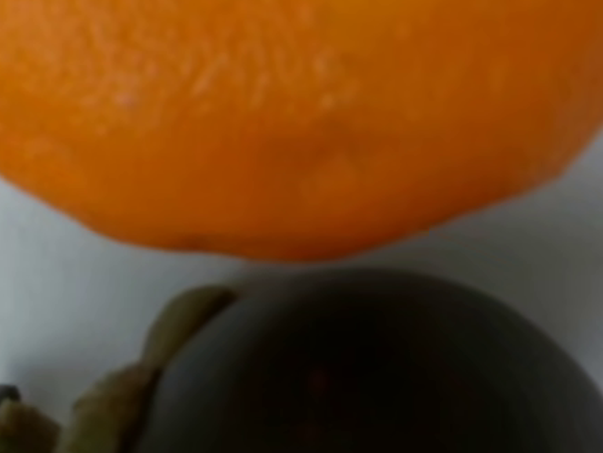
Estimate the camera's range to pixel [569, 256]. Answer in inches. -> 4.5 in
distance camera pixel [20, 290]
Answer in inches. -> 4.6 in
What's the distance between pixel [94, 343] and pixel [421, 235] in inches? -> 1.9 in
